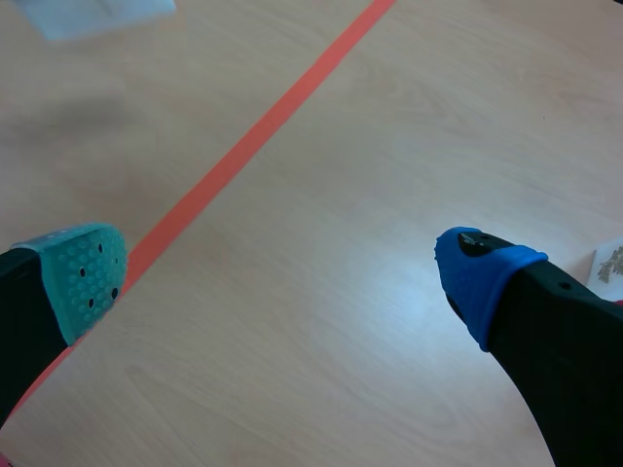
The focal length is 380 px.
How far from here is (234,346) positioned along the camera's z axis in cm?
27.2

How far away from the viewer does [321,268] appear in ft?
0.987

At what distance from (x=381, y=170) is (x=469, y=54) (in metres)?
0.187

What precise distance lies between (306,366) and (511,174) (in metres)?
0.252

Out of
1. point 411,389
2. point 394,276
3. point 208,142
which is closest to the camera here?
point 411,389

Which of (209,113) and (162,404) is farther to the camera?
(209,113)

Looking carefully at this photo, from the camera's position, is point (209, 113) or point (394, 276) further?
point (209, 113)

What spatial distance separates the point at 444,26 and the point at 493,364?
35.9cm

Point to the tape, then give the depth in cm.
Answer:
(243, 151), 33.8 cm

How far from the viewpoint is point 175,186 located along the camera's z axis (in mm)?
319

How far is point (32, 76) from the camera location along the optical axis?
35.7 cm

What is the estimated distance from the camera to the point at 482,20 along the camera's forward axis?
17.04 inches

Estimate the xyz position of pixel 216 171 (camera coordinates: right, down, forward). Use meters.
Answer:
(-0.087, -0.052, 0.328)

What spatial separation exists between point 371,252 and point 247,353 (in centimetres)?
12.3

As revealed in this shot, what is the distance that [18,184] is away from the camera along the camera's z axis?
0.310 m

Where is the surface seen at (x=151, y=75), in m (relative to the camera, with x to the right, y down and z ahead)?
(-0.161, -0.152, 0.366)

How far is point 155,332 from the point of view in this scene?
10.68 inches

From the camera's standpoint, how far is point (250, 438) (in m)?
0.250
